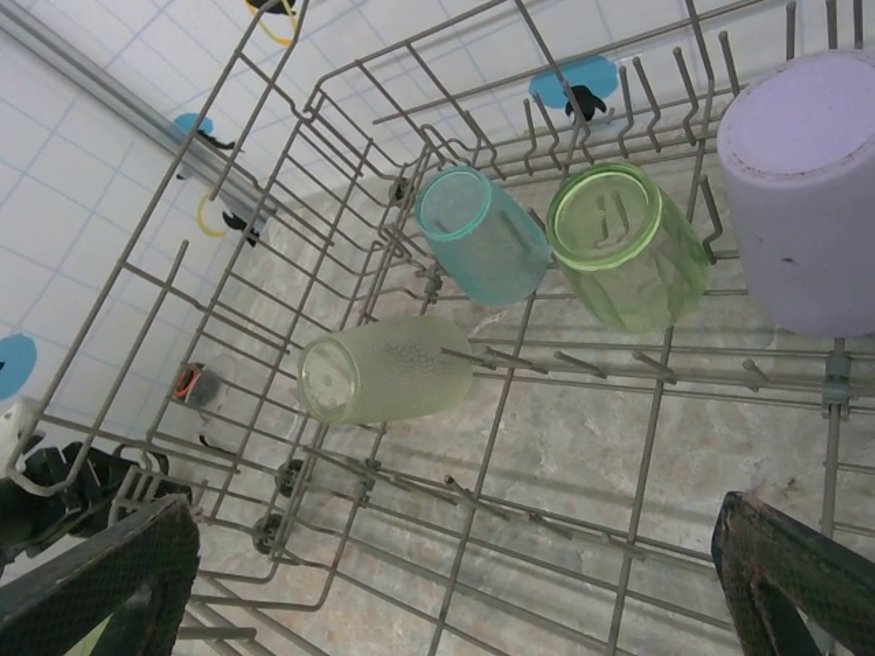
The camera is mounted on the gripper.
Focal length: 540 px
how far and which way, in camera directions (left/right, up/down, forward/back), is the teal cup near (x=479, y=239) from the pale green cup near (x=390, y=369)?

0.058 m right, 0.084 m up, 0.008 m back

Seen in this image, does the lavender cup near (x=800, y=192) lie right or left of the gripper?

right

Along the gripper's pointing axis, does a displacement of 0.25 m leave the fingertips short of the plane level with the lavender cup near (x=800, y=192)? (Y/N)

N

Direction in the image for moving the pale green cup near (x=390, y=369) to the lavender cup near (x=800, y=192)? Answer up or down.

up

